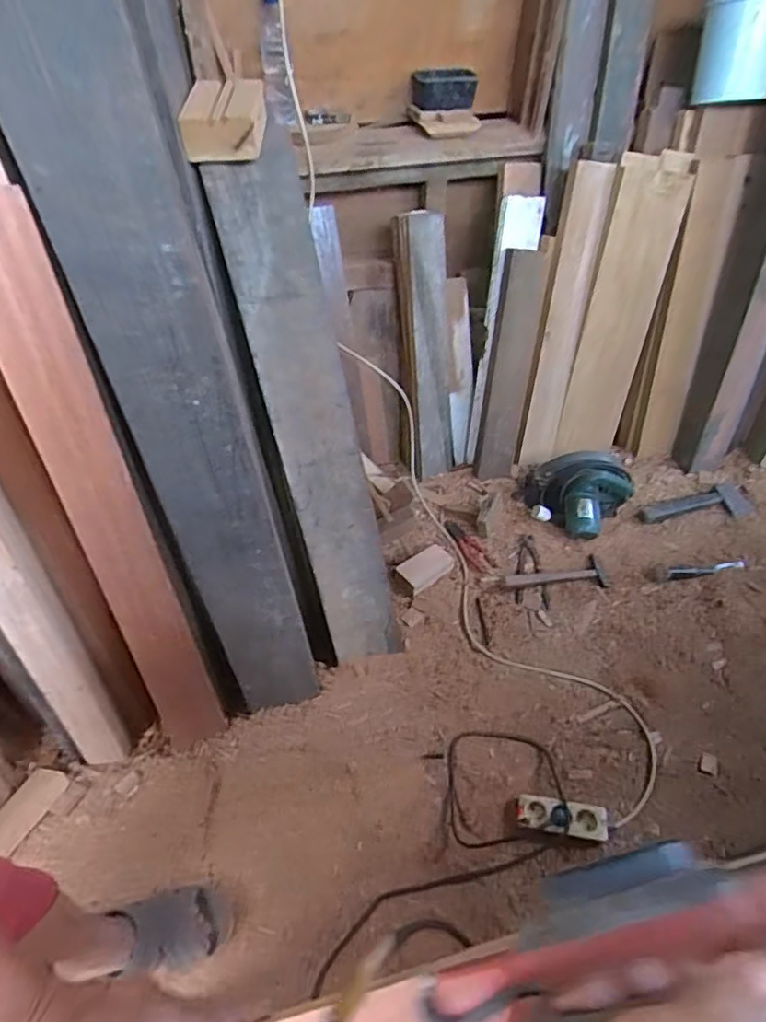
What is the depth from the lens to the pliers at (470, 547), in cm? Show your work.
Edges: (452, 521), (487, 573)
Physical size across the view ≈ 16.4 cm
Size in the image = √((487 - 452)² + (573 - 521)²) = 63 px
Focal length ≈ 560 px
Distance from the camera = focal length · physical size / size in the image = 560 · 16.4 / 63 = 145.8 cm
